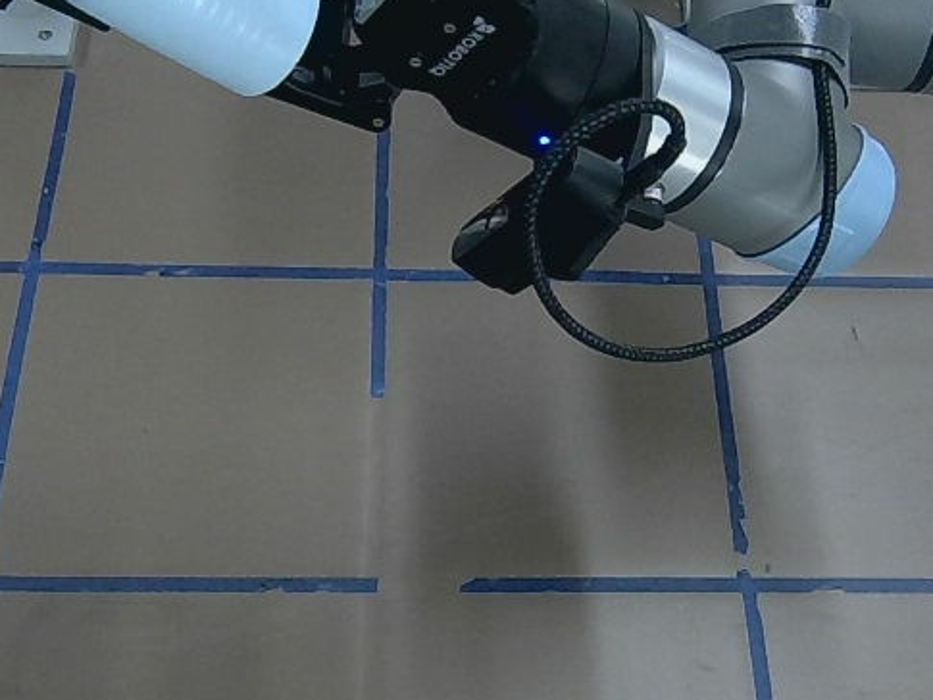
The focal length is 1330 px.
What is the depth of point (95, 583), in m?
0.842
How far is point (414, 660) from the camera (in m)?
0.830
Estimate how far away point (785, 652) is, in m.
0.840
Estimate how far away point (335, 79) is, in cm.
58.2
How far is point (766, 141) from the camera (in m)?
0.579
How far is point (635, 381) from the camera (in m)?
0.939
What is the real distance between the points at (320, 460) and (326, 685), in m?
0.155
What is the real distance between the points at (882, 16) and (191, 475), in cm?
51.5
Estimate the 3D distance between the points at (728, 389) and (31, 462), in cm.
47.6
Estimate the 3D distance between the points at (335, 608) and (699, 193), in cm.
39.0
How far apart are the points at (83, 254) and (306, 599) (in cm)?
31.8
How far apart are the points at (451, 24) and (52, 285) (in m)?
0.523
